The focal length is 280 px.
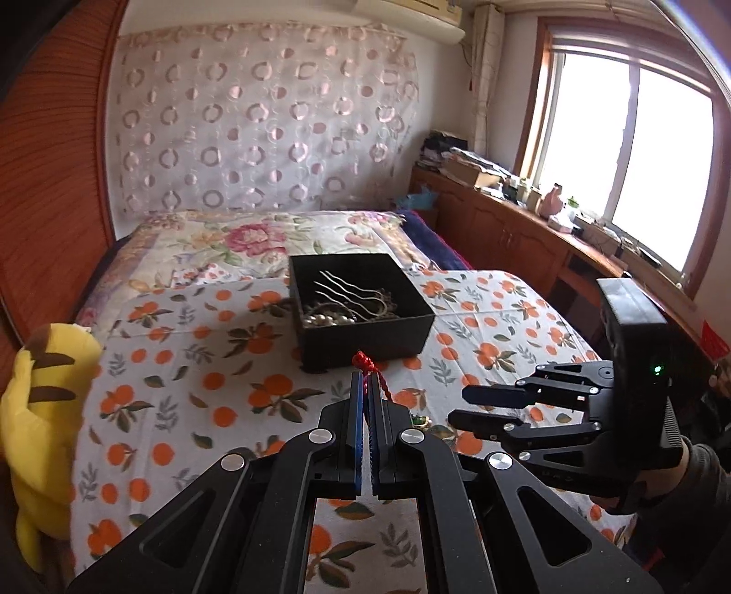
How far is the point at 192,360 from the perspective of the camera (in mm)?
242

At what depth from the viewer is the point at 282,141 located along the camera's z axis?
1668 mm

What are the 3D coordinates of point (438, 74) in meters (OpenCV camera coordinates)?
(0.601, -1.943, 1.641)

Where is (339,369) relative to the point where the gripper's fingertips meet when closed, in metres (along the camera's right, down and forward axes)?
(-0.025, 0.022, 0.138)

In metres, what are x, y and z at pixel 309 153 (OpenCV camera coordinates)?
(-0.405, -1.153, 1.803)

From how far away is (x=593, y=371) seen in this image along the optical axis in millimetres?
167

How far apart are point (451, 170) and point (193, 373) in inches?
81.37

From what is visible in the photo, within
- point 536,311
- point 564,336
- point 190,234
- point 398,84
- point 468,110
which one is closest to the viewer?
point 564,336

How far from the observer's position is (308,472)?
62 mm

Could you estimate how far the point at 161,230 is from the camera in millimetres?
957

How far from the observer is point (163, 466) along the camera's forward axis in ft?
0.50

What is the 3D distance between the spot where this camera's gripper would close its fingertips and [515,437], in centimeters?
10.3

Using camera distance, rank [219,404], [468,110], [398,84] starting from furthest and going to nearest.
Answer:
[468,110] > [398,84] > [219,404]

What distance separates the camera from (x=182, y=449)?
0.17 meters

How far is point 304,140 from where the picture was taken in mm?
1727

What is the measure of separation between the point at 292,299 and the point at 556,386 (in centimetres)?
26.2

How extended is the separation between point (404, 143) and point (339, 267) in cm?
211.5

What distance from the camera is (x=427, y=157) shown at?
6.647ft

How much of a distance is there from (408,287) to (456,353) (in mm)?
95

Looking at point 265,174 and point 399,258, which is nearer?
point 399,258

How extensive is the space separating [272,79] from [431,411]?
2.10 meters

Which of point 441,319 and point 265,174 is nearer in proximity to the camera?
point 441,319

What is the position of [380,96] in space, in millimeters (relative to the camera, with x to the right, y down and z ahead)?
(113, -1610, 1654)

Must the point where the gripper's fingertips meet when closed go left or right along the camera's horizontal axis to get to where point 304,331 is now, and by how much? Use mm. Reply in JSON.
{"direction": "left", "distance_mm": 49}

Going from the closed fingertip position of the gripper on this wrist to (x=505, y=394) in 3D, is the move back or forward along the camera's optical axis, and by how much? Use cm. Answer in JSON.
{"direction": "forward", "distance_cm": 6.3}

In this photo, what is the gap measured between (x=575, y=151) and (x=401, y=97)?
1.35m

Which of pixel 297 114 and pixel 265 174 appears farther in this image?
pixel 265 174
